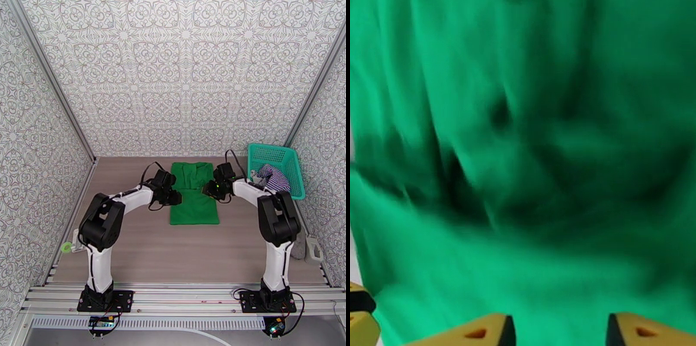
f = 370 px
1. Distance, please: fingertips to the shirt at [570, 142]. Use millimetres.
58
